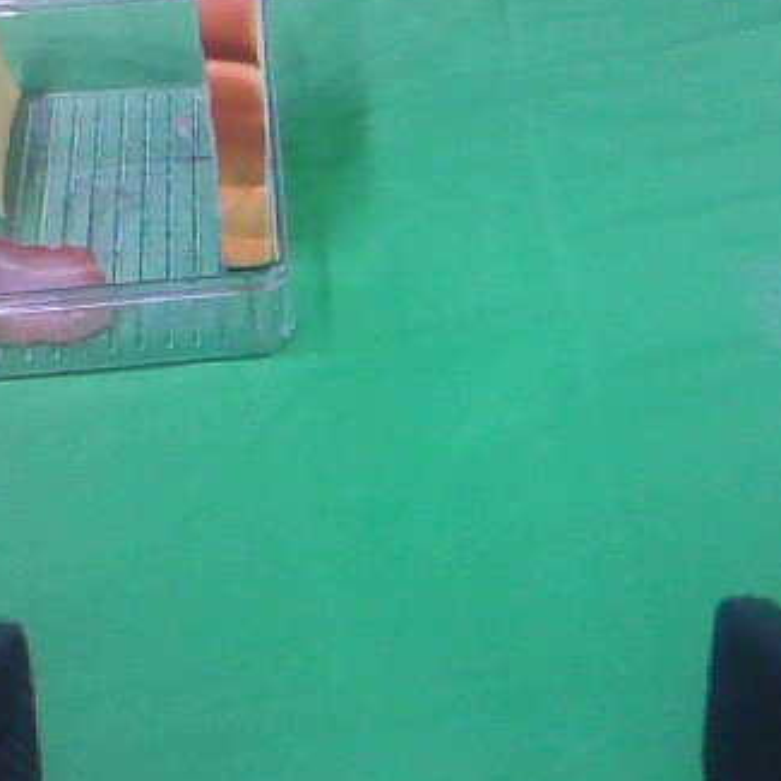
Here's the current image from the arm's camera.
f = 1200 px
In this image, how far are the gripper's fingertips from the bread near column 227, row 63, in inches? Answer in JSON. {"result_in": 13.0}
